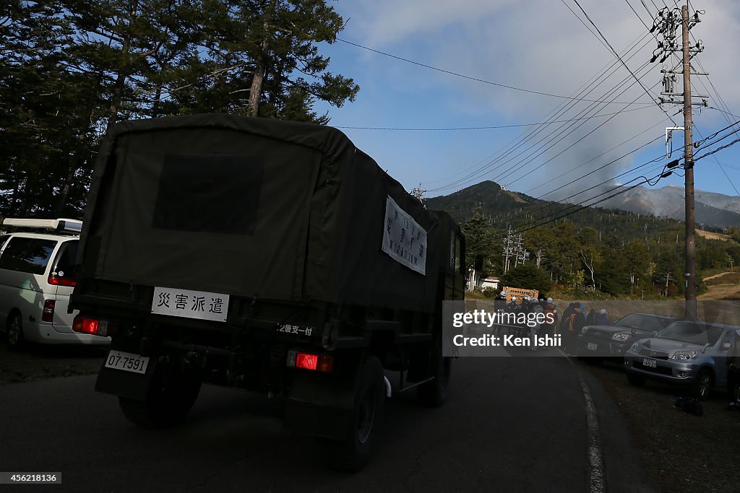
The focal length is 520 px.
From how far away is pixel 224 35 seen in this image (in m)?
20.8

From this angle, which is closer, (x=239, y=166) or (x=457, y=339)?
(x=239, y=166)

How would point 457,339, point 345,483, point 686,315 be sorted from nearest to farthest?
point 345,483 → point 457,339 → point 686,315

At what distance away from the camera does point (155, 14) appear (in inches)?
901

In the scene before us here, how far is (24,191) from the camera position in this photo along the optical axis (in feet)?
74.6

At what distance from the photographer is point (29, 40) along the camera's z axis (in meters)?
20.1

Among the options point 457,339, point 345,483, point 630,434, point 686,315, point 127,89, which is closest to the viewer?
point 345,483

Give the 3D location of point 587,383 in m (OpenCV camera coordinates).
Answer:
(5.11, 3.23, 12.21)

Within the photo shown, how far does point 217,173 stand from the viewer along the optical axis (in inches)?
181

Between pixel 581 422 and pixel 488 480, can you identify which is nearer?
pixel 488 480

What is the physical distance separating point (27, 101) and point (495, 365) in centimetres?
1903

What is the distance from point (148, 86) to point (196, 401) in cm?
2010

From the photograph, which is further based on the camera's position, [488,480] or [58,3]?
[58,3]

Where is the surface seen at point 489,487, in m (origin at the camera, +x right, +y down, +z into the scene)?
(1.06, 2.13, 4.59)

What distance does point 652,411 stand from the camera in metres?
9.63

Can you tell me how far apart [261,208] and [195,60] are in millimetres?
18611

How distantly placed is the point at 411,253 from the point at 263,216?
236 centimetres

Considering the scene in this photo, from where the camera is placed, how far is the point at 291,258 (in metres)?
4.28

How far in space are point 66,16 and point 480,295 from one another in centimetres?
5929

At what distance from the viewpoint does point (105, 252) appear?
15.6 feet

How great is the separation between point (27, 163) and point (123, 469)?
16651mm

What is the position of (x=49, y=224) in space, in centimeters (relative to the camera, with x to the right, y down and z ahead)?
(-555, -39, 899)

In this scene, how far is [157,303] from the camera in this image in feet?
14.5
